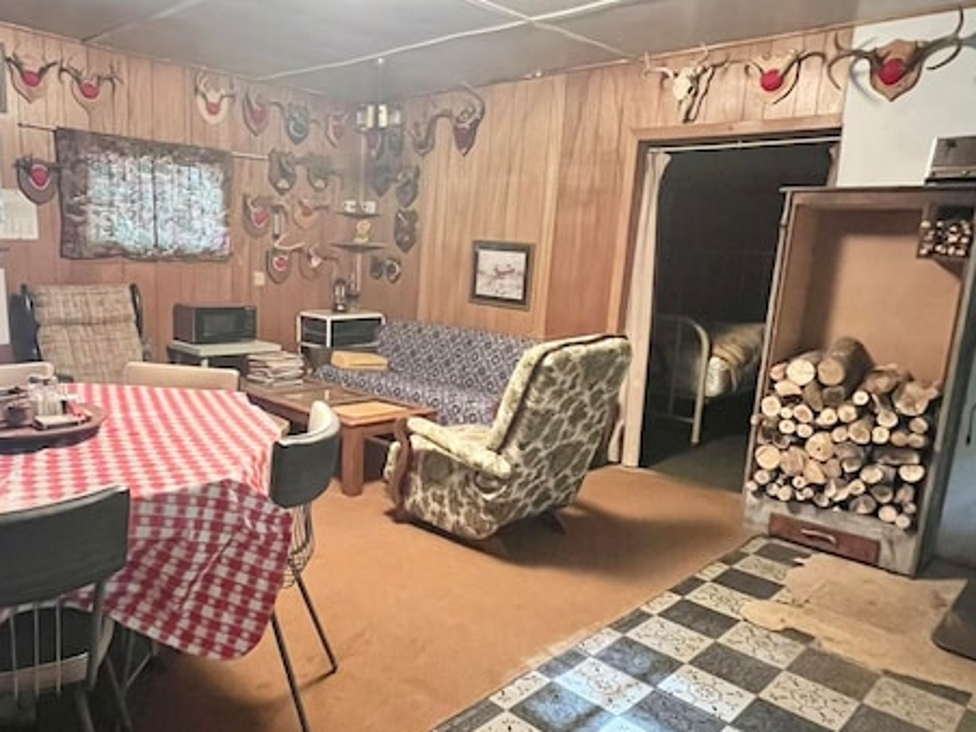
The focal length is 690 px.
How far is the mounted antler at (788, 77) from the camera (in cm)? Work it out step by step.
Endpoints: (751, 79), (827, 57)
Actual span ≈ 40.1 cm
Span in pixels = √((827 − 751)² + (79 − 57)²) = 79 px
Depth = focal length × actual span / span in pixels = 690 × 40.1 / 79 = 350.2 cm
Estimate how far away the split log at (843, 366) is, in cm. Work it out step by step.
Endpoints: (843, 337), (843, 395)
Actual span ≈ 26.9 cm
Span in pixels = 395 − 337 = 58 px
Depth = focal length × actual span / span in pixels = 690 × 26.9 / 58 = 320.0 cm
